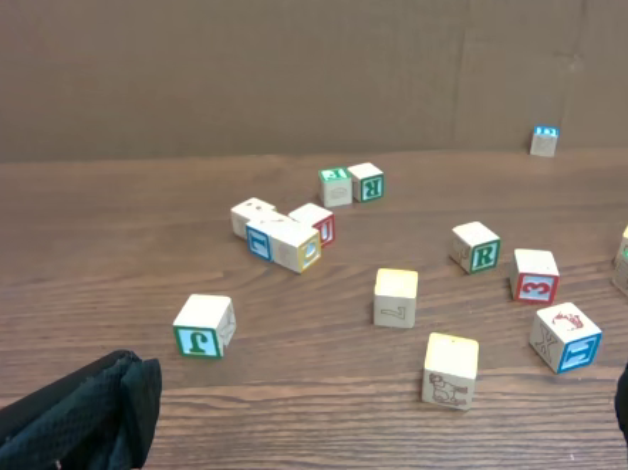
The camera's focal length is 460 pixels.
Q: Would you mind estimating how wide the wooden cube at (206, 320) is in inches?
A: The wooden cube at (206, 320) is roughly 1.6 inches across.
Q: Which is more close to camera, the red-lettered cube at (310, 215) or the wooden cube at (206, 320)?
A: Out of the red-lettered cube at (310, 215) and the wooden cube at (206, 320), closest to the camera is the wooden cube.
